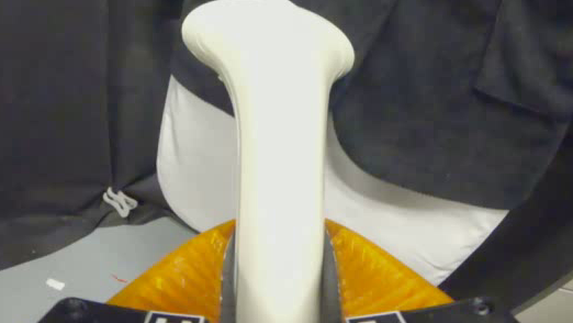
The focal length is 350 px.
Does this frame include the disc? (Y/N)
N.

If I'm looking through this camera, how far away is the spot at (113, 186), in cm? Reply in plain English.
It's about 131.9 cm away.

how far away is the white garment at (429, 225) from the camera in this shot
Use cm. Reply in plain English. Write can't see it for anything that's not in the picture.
Looks like 28.0 cm.

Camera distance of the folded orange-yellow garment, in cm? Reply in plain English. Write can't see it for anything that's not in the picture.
can't see it

Can you see the garment steamer? (Y/N)
Y.

